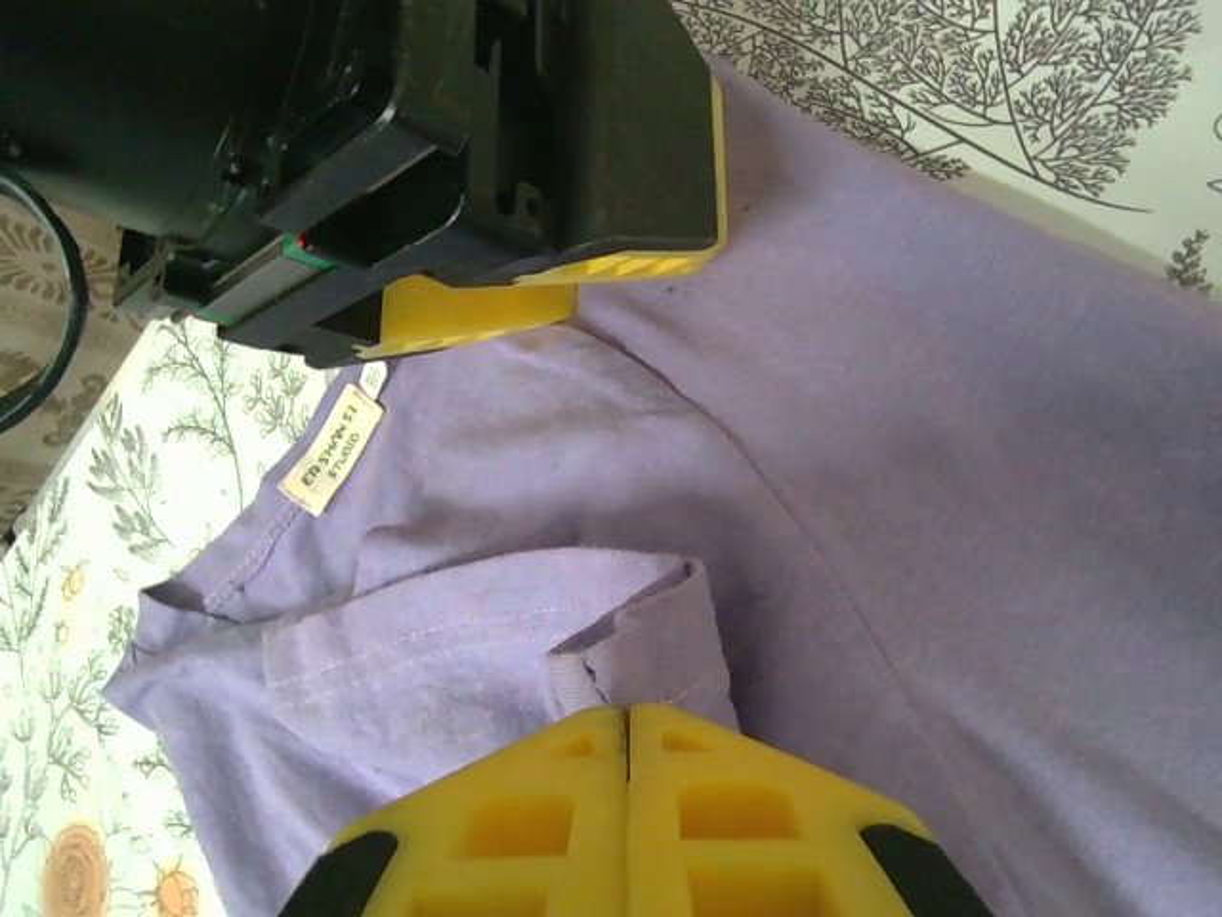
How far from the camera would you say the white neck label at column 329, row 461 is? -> 9.2 inches
